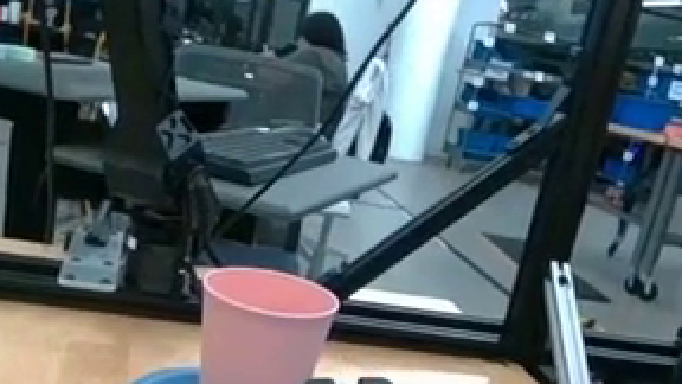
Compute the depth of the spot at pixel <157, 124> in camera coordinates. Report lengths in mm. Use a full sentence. The estimated depth of the spot at pixel <157, 124> from the camera is 622mm.
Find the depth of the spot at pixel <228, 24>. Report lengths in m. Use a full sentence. The range from the camera to the spot at pixel <228, 24> is 4.866m.
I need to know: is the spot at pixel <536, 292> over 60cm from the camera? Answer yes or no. Yes.
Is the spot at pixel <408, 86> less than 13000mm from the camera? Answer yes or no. Yes.
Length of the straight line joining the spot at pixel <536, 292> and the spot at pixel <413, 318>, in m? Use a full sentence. The estimated distance from the spot at pixel <413, 318> to the spot at pixel <536, 292> is 0.124m.
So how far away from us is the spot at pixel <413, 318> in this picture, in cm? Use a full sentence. From the lens, the spot at pixel <413, 318> is about 78.8cm away.
